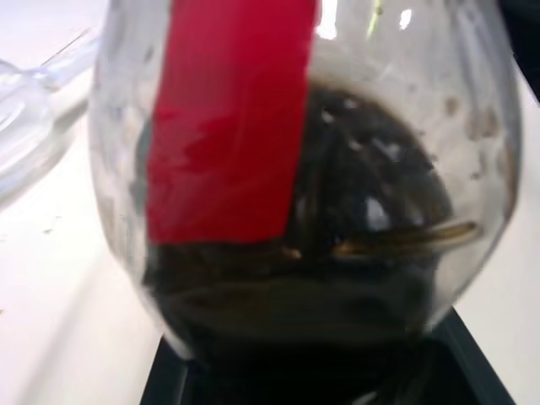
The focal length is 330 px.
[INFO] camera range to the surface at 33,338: 14 cm.
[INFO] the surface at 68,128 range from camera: 24 cm.
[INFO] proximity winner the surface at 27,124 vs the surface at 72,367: The surface at 72,367.
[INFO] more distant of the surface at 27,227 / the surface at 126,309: The surface at 27,227.
